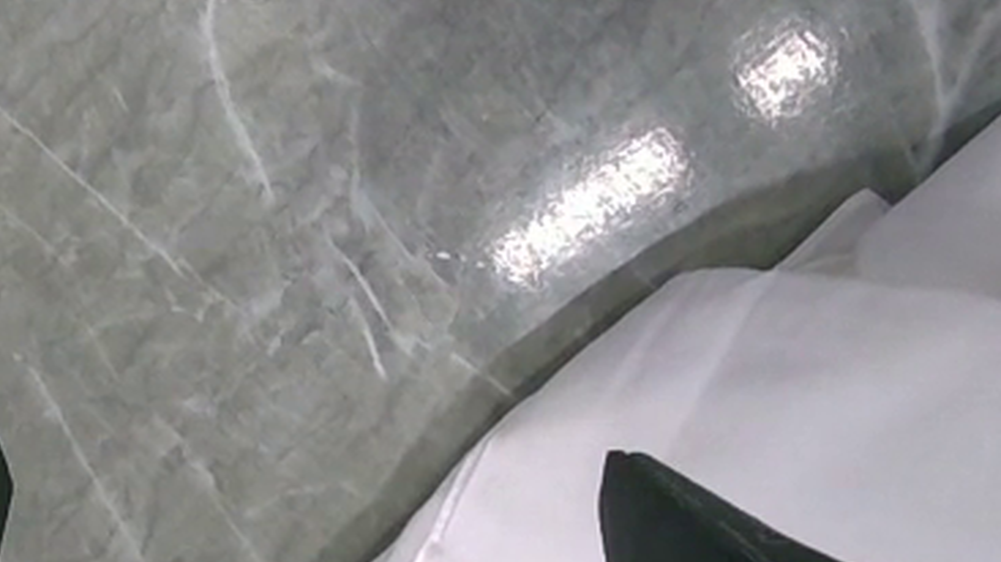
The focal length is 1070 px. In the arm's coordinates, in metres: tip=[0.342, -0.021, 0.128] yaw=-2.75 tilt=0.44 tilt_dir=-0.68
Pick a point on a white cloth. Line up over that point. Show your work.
White cloth: at (966, 402)
Spot straight below the gripper: (435, 181)
Gap right in the image ~ 0.108 m
Gap up in the image ~ -0.018 m
Image right, in the arm's axes = (cos(yaw), sin(yaw)) = (cos(-2.75), sin(-2.75)) = (-0.924, -0.382)
Image up, in the arm's axes = (-sin(yaw), cos(yaw)) = (0.382, -0.924)
Move = gap right * image right + gap up * image up = 0.108 * (-0.924, -0.382) + (-0.018) * (0.382, -0.924) = (-0.107, -0.025) m
Goal = tip + move = (0.342, -0.021) + (-0.107, -0.025) = (0.235, -0.046) m
Distance to move = sqrt((-0.107)**2 + (-0.025)**2) = 0.110 m
Already lined up (within 0.02 m)? 0.110 >= 0.02, so no
